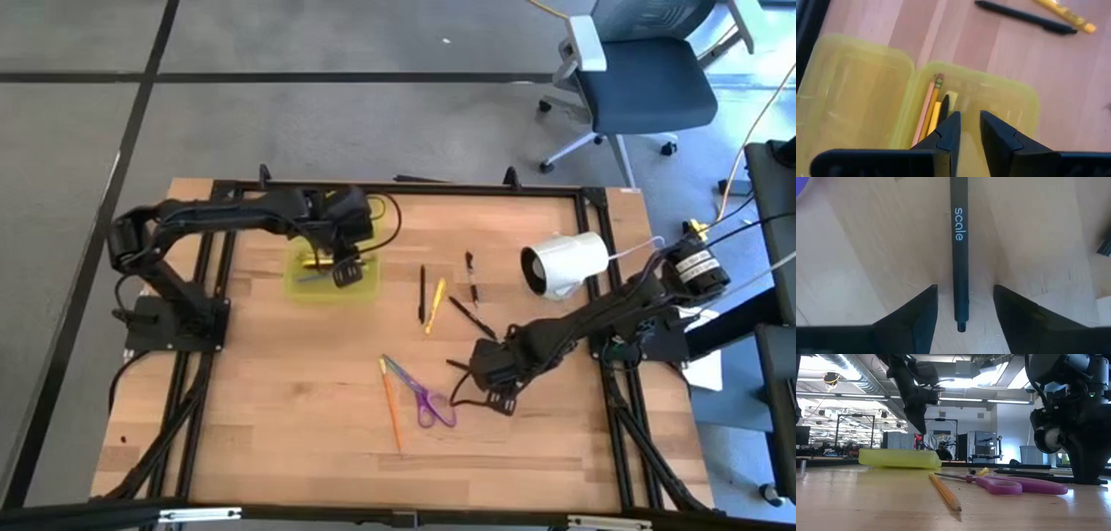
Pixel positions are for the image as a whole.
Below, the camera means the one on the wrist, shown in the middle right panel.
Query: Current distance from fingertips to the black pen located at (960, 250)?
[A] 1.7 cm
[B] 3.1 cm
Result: B
